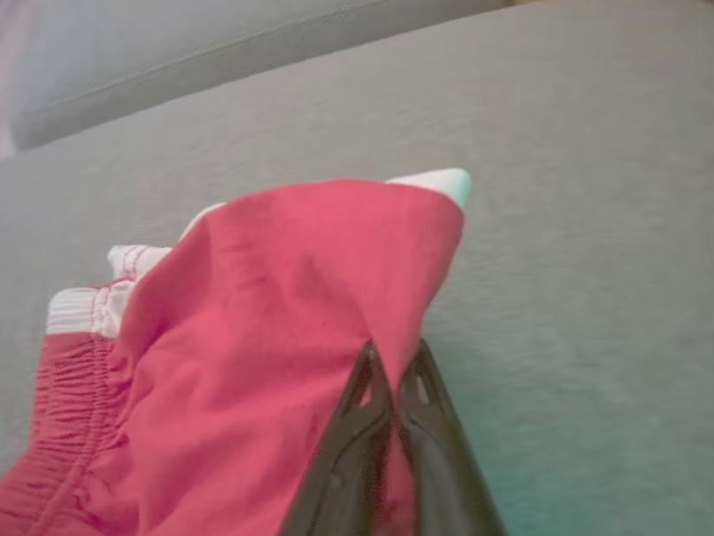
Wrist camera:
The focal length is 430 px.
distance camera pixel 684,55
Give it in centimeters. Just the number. 25.9
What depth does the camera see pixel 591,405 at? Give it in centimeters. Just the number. 14.4
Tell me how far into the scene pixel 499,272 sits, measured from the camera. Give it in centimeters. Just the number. 18.3
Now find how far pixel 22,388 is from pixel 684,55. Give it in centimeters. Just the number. 40.3
